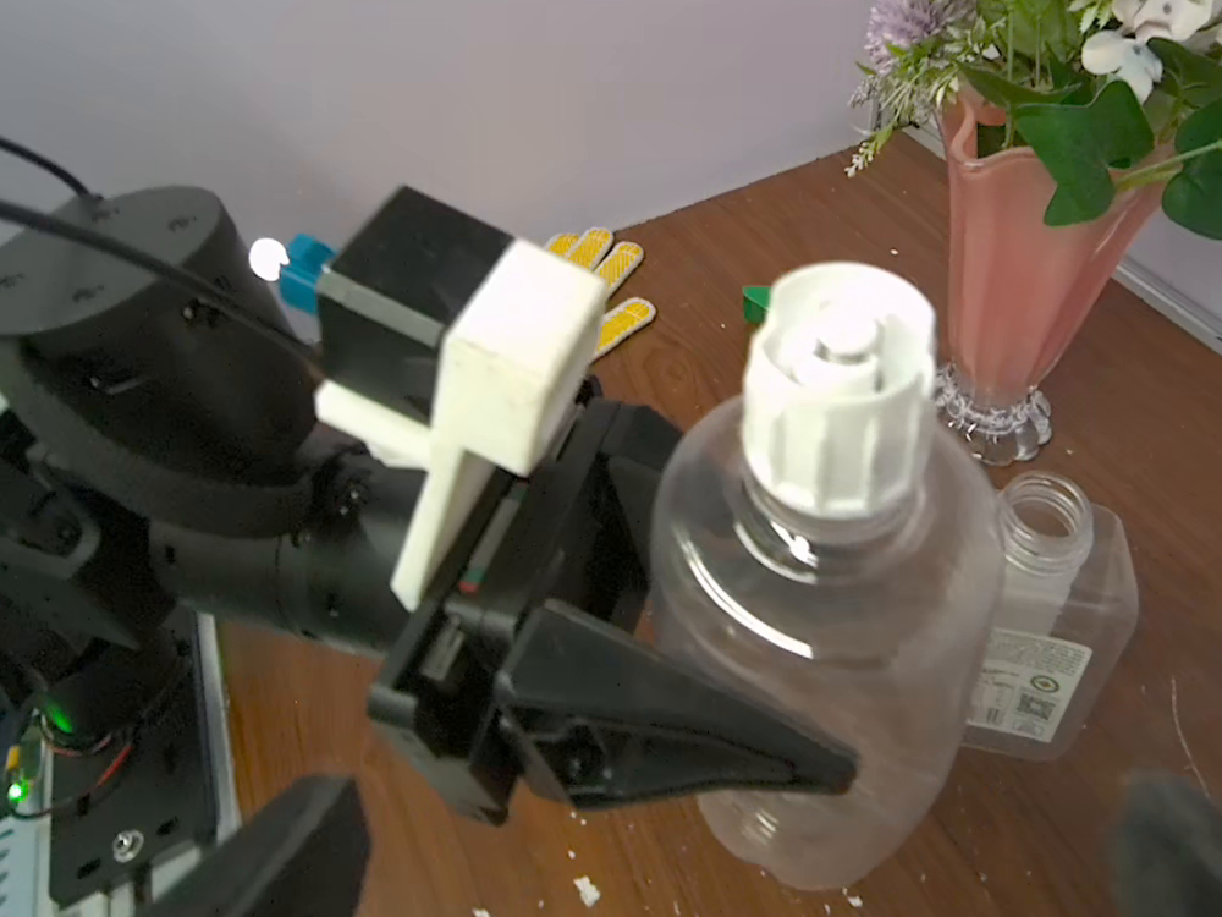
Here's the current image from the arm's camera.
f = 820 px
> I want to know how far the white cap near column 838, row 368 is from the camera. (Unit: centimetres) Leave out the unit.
12.8
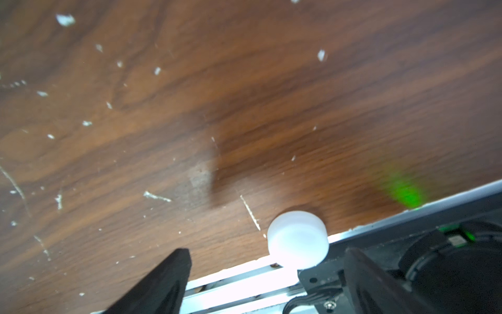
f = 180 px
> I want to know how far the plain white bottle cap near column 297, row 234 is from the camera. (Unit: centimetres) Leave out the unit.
11.1
